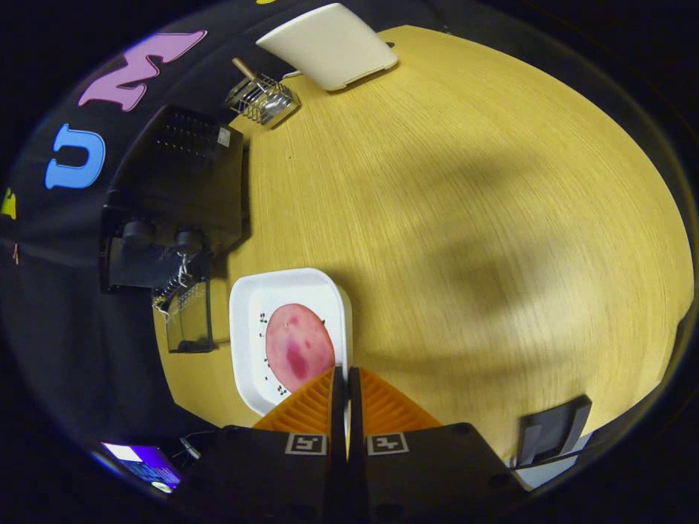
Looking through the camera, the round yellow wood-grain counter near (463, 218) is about 6.4 inches away.
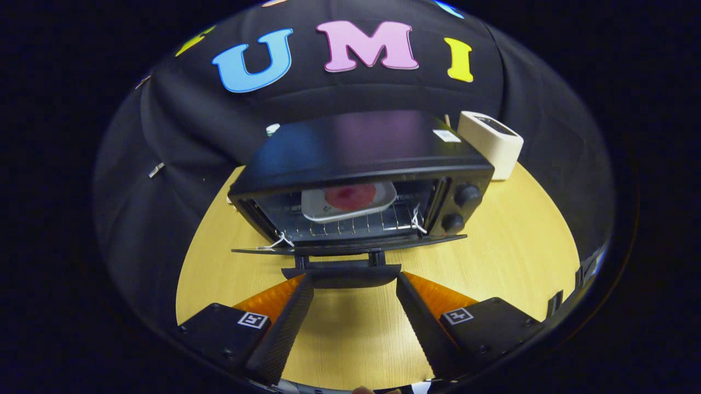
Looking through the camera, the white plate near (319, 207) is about 10.8 inches away.
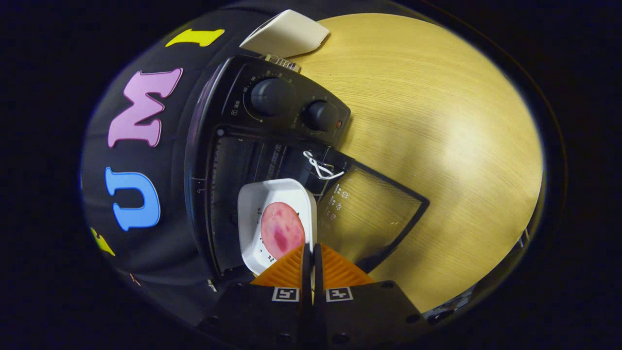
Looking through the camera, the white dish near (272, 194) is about 7.6 inches away.
